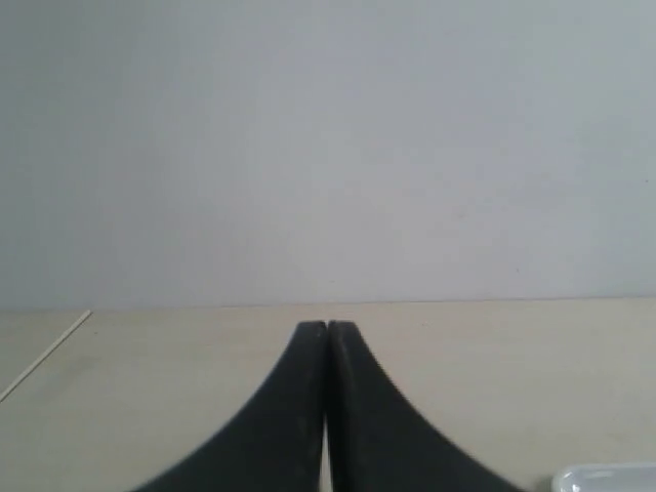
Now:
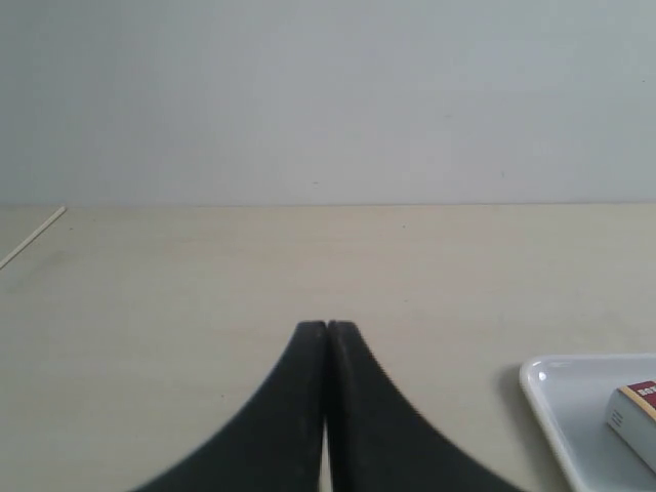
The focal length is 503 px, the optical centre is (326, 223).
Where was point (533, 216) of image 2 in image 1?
[552, 312]
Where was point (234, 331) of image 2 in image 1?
hidden
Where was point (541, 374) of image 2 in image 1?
[575, 487]
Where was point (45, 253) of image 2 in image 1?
[70, 359]
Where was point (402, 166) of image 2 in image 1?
[417, 264]
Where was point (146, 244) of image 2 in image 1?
[167, 348]
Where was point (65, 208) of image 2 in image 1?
[90, 312]
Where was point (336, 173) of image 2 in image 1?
[353, 272]
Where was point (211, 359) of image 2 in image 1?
hidden
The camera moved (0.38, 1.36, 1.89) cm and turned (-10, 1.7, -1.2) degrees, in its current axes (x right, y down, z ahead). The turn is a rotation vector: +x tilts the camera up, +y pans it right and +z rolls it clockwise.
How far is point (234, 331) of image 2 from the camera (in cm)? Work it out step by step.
Match in image 1: hidden, so can't triangulate
Depth by eye ≈ 45.2 cm
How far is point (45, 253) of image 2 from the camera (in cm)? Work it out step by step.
Match in image 1: (70, 359)
Lens distortion: small
Corrected for the turn = (70, 359) rotated by (10, -1.7, 1.2) degrees = (57, 264)
Disparity in x = 57 − 45 = 12 px
Pixels from centre = 57 − 326 = -269 px
Depth = (focal length × move right − pixels from centre × move ahead) ÷ disparity = (503 × 0.38 − (-269) × 1.89) ÷ 12 = (191.14 − (-508.41)) ÷ 12 = 699.55 ÷ 12 = 58.3 cm
